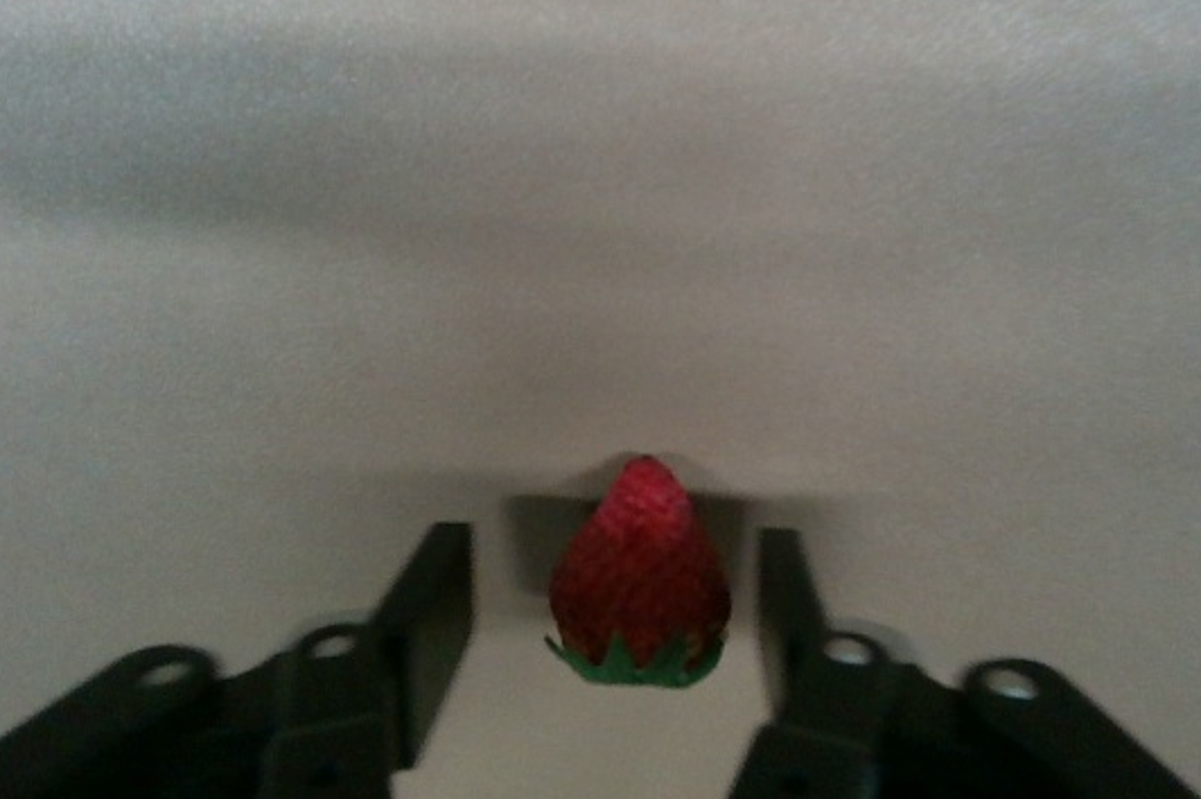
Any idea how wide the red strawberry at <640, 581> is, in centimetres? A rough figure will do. Roughly 3 cm.
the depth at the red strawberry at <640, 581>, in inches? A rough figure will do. About 6 in from the camera.
